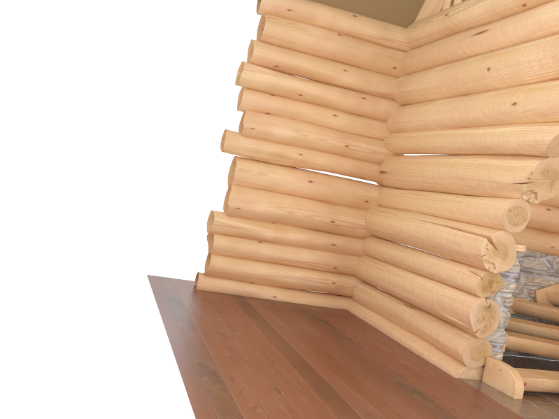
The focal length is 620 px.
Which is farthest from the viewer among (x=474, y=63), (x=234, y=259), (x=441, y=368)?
(x=234, y=259)

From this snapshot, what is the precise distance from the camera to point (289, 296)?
9213mm

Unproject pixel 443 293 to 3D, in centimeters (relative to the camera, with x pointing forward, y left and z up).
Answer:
(706, -187, -96)

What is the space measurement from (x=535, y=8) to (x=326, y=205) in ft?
13.2

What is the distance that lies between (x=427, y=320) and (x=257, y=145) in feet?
11.2

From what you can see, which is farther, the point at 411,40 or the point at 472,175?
the point at 411,40

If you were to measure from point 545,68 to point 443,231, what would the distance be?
2.13m

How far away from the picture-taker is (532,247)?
26.6 feet

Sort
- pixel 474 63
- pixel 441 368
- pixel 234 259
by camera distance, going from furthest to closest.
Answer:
pixel 234 259 → pixel 474 63 → pixel 441 368

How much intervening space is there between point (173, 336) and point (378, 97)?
16.3 feet

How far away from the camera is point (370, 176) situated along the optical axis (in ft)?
31.0

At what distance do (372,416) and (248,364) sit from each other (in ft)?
4.31

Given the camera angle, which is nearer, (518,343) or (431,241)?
(518,343)

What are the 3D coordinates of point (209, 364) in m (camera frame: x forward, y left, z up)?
(5.48, 0.61, -1.35)

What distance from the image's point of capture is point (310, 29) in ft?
29.2

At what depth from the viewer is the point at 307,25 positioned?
8.92 metres

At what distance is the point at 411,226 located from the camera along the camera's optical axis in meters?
7.88

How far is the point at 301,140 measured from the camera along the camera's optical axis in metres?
9.03

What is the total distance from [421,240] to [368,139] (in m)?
2.28

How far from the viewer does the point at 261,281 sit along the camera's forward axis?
358 inches

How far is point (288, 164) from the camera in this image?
30.1 ft

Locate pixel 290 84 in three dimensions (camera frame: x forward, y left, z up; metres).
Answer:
(8.82, -0.16, 1.78)

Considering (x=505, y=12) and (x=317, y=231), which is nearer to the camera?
(x=505, y=12)
